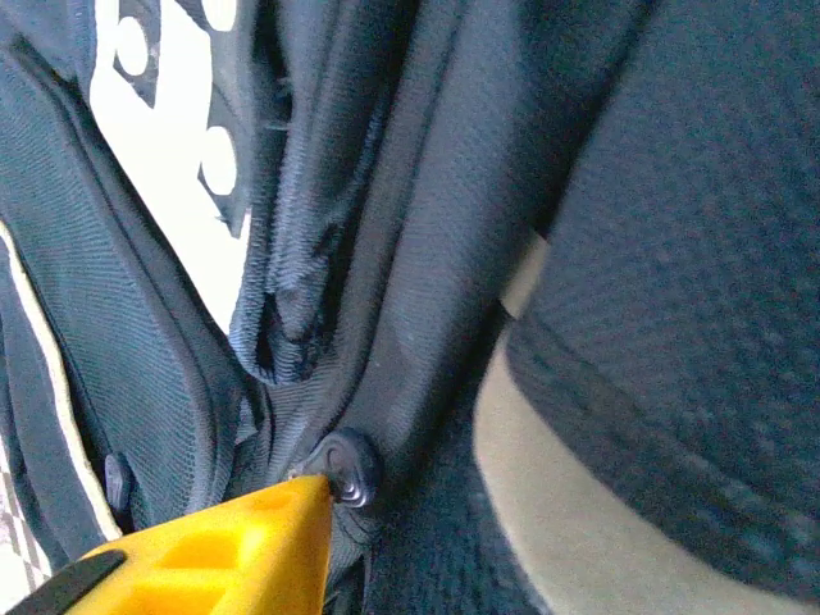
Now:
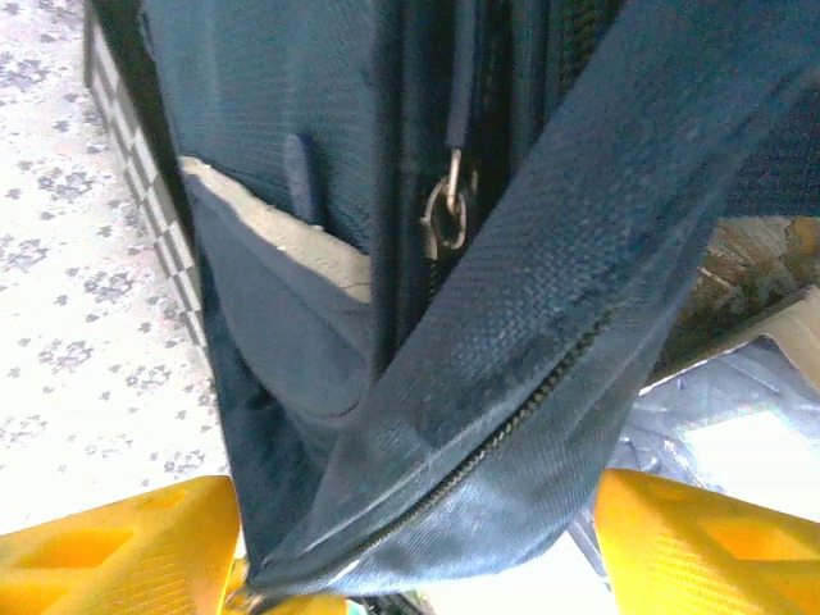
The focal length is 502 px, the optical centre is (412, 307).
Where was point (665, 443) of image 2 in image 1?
out of view
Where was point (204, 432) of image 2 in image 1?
out of view
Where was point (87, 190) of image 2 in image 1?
out of view
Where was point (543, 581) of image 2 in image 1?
out of view
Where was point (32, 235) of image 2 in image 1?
out of view
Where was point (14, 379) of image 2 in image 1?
out of view
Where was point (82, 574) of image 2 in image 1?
on the gripper
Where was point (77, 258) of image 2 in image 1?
out of view
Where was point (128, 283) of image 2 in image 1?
out of view
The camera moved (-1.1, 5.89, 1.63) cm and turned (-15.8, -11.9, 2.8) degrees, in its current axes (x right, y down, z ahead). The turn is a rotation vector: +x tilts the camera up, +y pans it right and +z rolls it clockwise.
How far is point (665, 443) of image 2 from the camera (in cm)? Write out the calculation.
Same point in image 1: out of view, so can't triangulate
Depth ≈ 14.8 cm
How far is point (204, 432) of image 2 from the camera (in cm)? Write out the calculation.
Same point in image 1: out of view, so can't triangulate
Depth ≈ 63.1 cm
